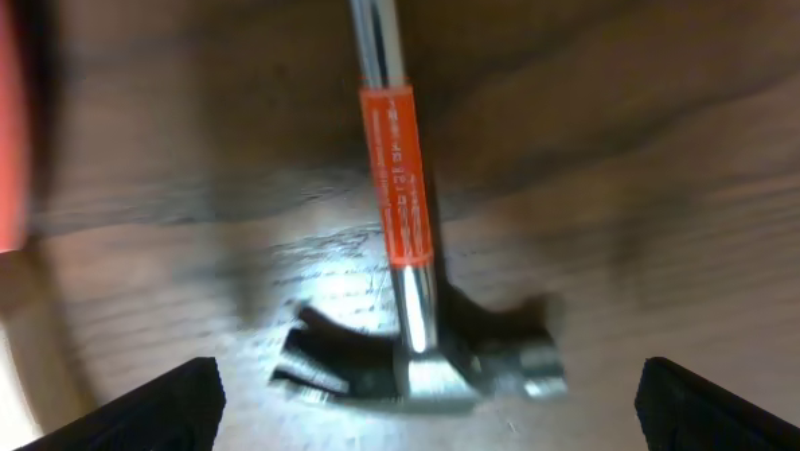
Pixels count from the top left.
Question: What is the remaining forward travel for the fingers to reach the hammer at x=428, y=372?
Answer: 0.7 centimeters

